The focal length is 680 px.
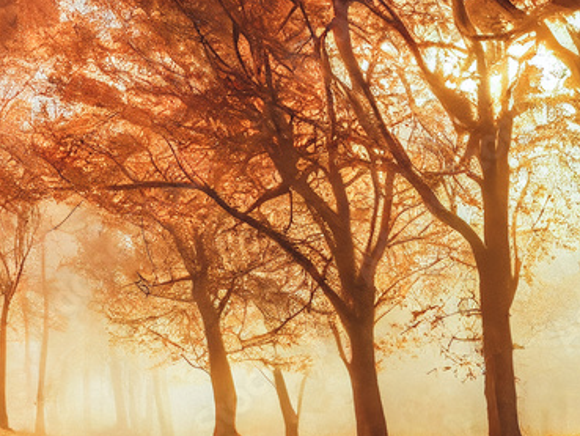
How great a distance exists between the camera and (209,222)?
17.8 metres

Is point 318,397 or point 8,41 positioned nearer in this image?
point 8,41

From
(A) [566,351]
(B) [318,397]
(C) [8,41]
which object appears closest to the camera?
(C) [8,41]

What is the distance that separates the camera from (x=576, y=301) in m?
40.9

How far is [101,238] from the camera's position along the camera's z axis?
3434 centimetres

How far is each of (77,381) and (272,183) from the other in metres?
62.6

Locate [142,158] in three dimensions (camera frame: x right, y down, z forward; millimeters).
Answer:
(-3067, -1212, 13947)

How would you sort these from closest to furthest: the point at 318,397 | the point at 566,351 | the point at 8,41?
the point at 8,41
the point at 566,351
the point at 318,397

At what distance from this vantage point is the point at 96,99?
12920 millimetres

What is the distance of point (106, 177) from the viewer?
505 inches

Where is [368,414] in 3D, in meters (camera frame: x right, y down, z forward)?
(1.67, 4.27, 14.64)

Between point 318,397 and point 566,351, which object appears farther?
point 318,397

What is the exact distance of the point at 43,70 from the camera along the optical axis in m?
19.4

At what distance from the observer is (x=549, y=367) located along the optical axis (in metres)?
45.8

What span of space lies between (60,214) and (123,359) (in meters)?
12.8

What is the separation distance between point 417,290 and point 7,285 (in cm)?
1905

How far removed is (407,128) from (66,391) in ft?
193

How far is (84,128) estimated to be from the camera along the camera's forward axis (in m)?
13.6

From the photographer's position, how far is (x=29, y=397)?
62.6 meters

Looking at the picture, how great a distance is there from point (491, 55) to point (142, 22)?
6.40 m

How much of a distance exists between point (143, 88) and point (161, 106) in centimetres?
47

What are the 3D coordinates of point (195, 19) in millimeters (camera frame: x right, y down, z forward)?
(-1638, -3375, 11713)
